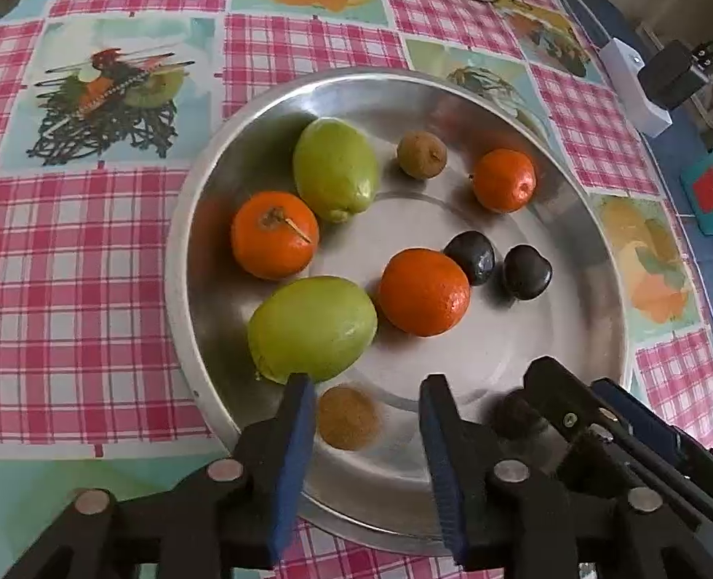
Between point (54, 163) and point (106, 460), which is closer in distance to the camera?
point (106, 460)

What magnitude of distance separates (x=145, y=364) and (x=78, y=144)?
0.381 ft

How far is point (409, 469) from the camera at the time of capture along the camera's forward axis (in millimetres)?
184

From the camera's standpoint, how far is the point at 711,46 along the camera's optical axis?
0.910 feet

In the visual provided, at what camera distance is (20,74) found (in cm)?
18.1

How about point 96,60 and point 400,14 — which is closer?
point 96,60

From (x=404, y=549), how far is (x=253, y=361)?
93 millimetres

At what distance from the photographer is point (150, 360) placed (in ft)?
0.544

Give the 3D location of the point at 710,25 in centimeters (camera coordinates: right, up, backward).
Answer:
(64.1, 46.7, -50.5)

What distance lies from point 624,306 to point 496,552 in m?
0.202

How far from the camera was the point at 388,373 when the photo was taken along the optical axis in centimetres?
19.8

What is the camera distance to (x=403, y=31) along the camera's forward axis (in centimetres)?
28.7

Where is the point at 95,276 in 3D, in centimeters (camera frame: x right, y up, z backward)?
(-11.2, 0.4, -16.8)

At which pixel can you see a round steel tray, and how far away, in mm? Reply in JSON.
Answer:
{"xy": [588, 223], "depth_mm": 237}

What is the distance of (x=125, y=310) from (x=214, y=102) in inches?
4.73

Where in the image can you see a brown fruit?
(349,417)

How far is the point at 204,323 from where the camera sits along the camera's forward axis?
157 mm

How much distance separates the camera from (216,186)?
17.4 cm
